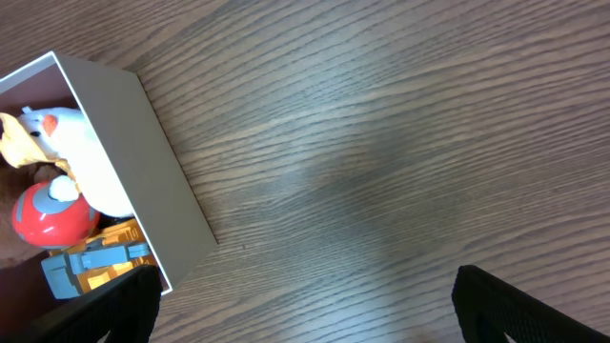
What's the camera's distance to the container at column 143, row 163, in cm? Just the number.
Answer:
25.3
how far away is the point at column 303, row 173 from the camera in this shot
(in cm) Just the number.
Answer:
29.7
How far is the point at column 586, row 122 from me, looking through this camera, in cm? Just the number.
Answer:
26.3
